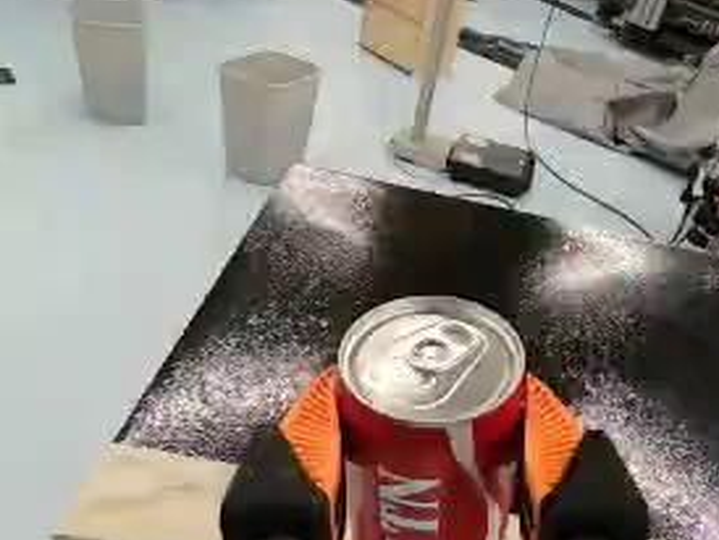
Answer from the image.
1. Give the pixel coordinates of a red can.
(431, 496)
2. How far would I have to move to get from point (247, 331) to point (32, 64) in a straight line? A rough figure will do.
10 feet
